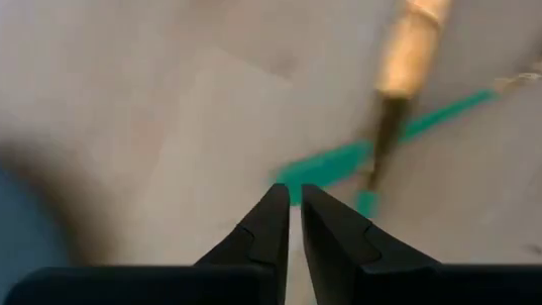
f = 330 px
Say whether the spot at <480, 185> is located less than 0.1 m from the camera that shot this.
A. Yes
B. No
Answer:
B. No
what depth is the spot at <391, 76> at
A. 0.155 m
B. 0.075 m
Answer:
A. 0.155 m
What distance separates the spot at <43, 174> from the camera?
A. 0.198 m
B. 0.281 m
Answer:
A. 0.198 m
quick q: the spot at <76, 143> under 0.42 m from the cam?
A. No
B. Yes
Answer:
B. Yes
How far is the spot at <43, 174> to the spot at <391, 76>?
A. 0.370 m
B. 1.173 m
C. 0.659 m
D. 0.208 m
Answer:
D. 0.208 m
what depth is the spot at <184, 231> at
A. 0.089 m
B. 0.380 m
C. 0.043 m
D. 0.184 m
Answer:
D. 0.184 m
